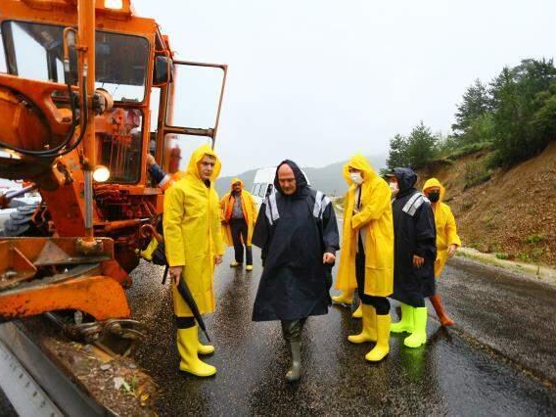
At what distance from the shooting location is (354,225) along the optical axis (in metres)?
4.06

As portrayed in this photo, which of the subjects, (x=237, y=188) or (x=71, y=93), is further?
(x=237, y=188)

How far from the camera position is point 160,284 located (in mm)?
6578

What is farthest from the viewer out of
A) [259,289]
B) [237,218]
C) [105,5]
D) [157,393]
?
[237,218]

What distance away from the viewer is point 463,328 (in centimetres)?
461

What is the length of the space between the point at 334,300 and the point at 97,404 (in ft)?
12.9

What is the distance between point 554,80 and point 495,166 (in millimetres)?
3904

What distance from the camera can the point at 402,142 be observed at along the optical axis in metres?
21.0

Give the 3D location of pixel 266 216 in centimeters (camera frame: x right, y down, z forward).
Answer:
(-11, 8, 379)

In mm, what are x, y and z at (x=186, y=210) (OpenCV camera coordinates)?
(-817, 22, 3518)

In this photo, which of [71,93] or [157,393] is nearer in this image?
[71,93]

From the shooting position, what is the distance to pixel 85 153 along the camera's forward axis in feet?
9.95

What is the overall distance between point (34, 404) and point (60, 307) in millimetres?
857

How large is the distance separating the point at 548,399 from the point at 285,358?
2.22 m

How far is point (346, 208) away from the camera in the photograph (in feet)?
14.9

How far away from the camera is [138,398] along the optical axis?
286 cm

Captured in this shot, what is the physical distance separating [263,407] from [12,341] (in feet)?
7.34

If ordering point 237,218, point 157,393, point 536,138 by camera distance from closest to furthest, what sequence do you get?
point 157,393 < point 237,218 < point 536,138

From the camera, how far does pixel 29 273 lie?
100 inches

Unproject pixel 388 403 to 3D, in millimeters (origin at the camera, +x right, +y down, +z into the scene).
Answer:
(857, 1518, 2994)

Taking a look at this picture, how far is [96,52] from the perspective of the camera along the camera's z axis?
481cm

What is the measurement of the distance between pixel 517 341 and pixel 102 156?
5387 mm

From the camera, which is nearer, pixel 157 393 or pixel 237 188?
pixel 157 393
